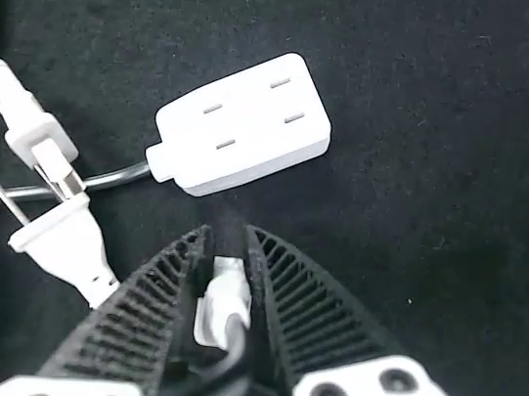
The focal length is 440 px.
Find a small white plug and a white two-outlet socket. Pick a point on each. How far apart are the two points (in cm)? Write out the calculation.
Small white plug: at (221, 298), depth ≈ 11.9 cm
White two-outlet socket: at (242, 127), depth ≈ 14.0 cm
Gap across the image ≈ 4.9 cm
Depth gap = 14.0 - 11.9 = 2.1 cm
Distance = sqrt(gap across the image^2 + depth gap^2) = sqrt(4.9^2 + 2.1^2) = 5.3 cm
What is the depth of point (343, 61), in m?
0.165
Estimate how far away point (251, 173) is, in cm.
14.4
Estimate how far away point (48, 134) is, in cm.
13.7
